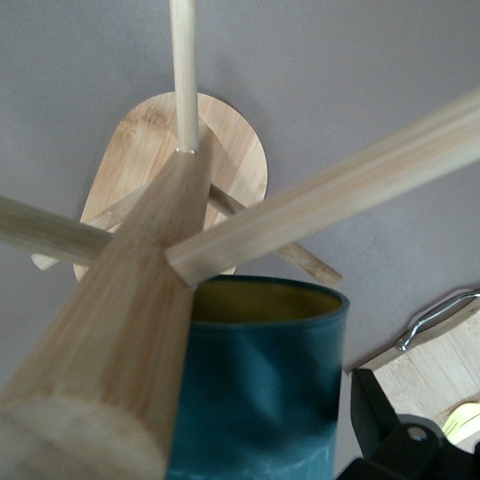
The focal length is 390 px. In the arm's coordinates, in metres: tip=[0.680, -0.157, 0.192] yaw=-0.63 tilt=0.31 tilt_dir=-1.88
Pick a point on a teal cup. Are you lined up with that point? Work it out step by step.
Teal cup: pixel (259, 405)
Spot straight below the gripper: (226, 232)
Offset right in the image ≈ 0.006 m
Offset up in the image ≈ 0.034 m (as if seen from straight overhead; perspective puts the point's pixel below the landing spot)
Image right, in the arm's axes = (cos(yaw), sin(yaw)) = (cos(-0.63), sin(-0.63)) = (0.808, -0.589)
Image up, in the arm's axes = (-sin(yaw), cos(yaw)) = (0.589, 0.808)
Move = offset right · image right + offset up · image up = 0.006 · (0.808, -0.589) + 0.034 · (0.589, 0.808) = (0.025, 0.024) m
New position = tip + move = (0.680, -0.157) + (0.025, 0.024) = (0.705, -0.133) m
Length of the move = √(0.025² + 0.024²) = 0.035 m
Lined up (within 0.02 m)? 0.035 ≥ 0.02, so no
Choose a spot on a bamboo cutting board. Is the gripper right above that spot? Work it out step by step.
Bamboo cutting board: pixel (468, 355)
Spot straight below the gripper: (226, 232)
Offset right in the image ≈ 0.248 m
Offset up in the image ≈ -0.147 m
Image right, in the arm's axes = (cos(yaw), sin(yaw)) = (cos(-0.63), sin(-0.63)) = (0.808, -0.589)
Image up, in the arm's axes = (-sin(yaw), cos(yaw)) = (0.589, 0.808)
Move = offset right · image right + offset up · image up = 0.248 · (0.808, -0.589) + (-0.147) · (0.589, 0.808) = (0.114, -0.265) m
New position = tip + move = (0.680, -0.157) + (0.114, -0.265) = (0.794, -0.422) m
Length of the move = √(0.114² + (-0.265)²) = 0.288 m
Lined up (within 0.02 m)? 0.288 ≥ 0.02, so no
